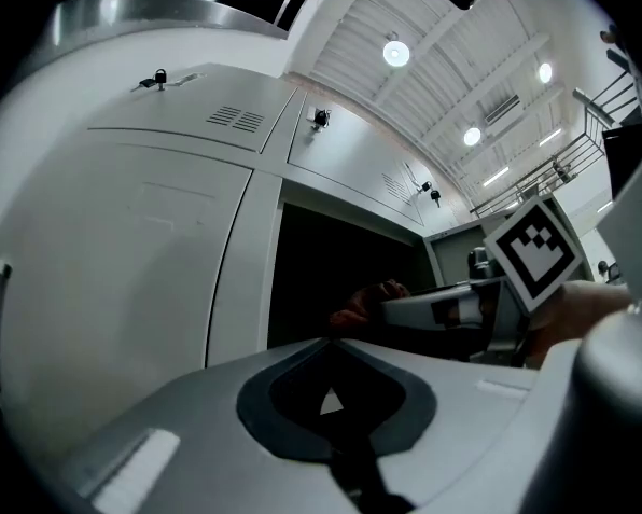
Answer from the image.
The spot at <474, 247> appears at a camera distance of 198mm.
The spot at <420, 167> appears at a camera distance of 505mm.
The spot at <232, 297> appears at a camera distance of 92mm.
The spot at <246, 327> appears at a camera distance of 89mm.
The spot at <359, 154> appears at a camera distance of 268mm.
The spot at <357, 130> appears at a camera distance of 330mm.
